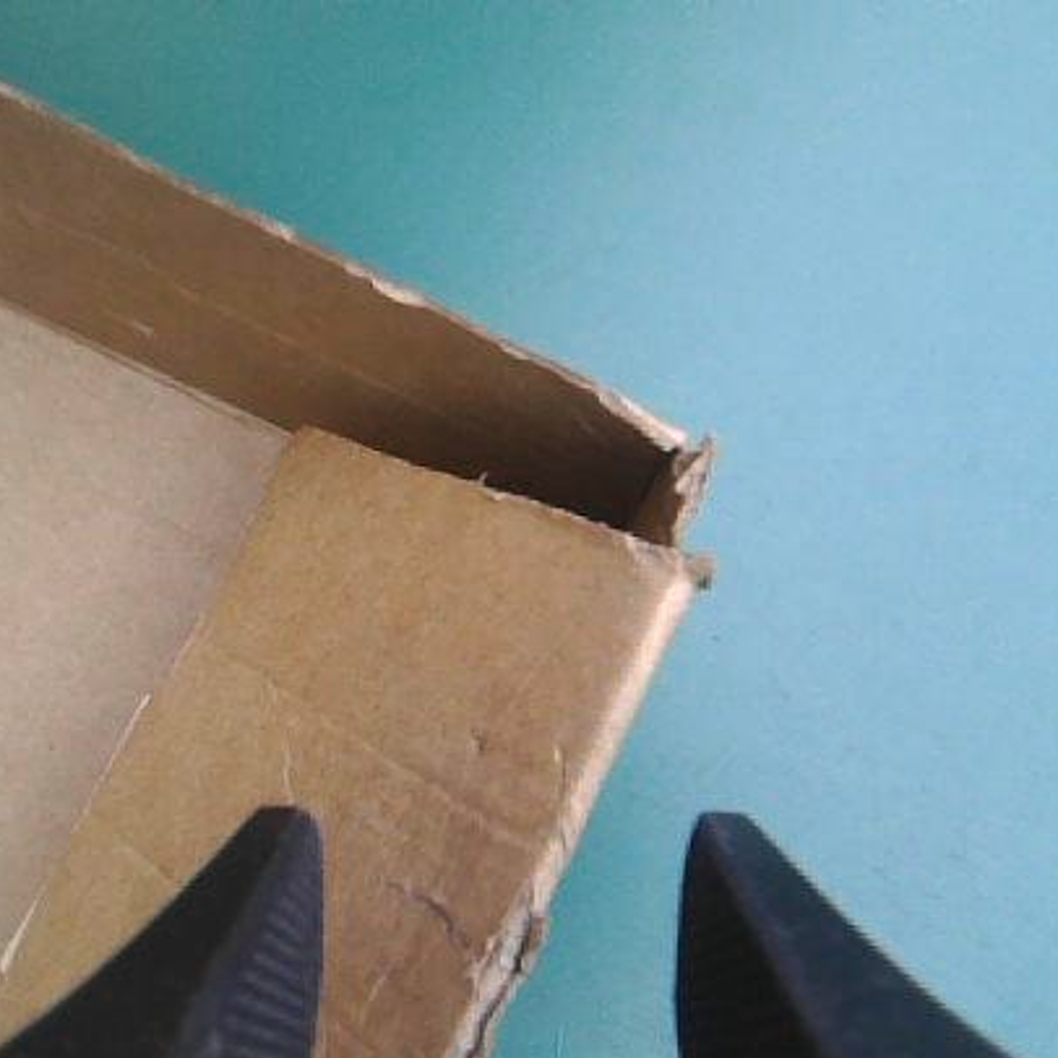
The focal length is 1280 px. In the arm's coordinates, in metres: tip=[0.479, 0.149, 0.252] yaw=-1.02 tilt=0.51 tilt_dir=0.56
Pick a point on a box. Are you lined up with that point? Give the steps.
Box: at (97, 522)
Going straight down, the gripper lands at: (494, 868)
Error right in the picture: about -0.088 m
Error up in the picture: about 0.063 m
Picture right, in the arm's axes = (cos(yaw), sin(yaw)) = (cos(-1.02), sin(-1.02)) = (0.523, -0.852)
Picture up, in the arm's axes = (-sin(yaw), cos(yaw)) = (0.852, 0.523)
Move = error right * picture right + error up * picture up = -0.088 * (0.523, -0.852) + 0.063 * (0.852, 0.523) = (0.008, 0.108) m
New position = tip + move = (0.479, 0.149) + (0.008, 0.108) = (0.487, 0.257) m
Distance to move = sqrt(0.008^2 + 0.108^2) = 0.108 m
Lined up (within 0.02 m)? 0.108 >= 0.02, so no
